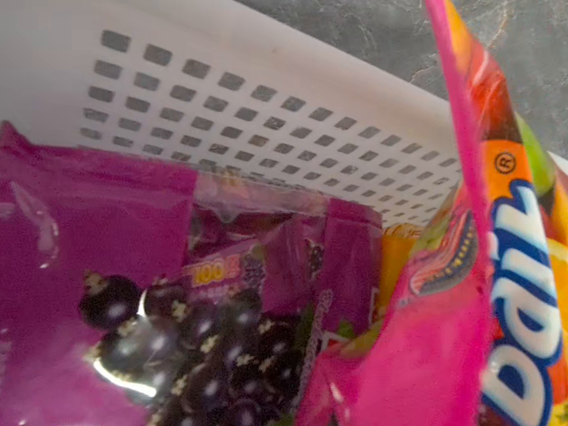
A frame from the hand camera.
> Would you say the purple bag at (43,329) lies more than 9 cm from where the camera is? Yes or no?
yes
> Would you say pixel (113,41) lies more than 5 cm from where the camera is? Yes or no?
yes
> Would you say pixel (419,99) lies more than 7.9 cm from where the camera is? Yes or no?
yes
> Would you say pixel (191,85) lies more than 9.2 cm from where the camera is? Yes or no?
yes
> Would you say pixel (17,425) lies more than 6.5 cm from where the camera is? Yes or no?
yes
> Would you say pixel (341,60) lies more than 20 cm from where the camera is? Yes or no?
no
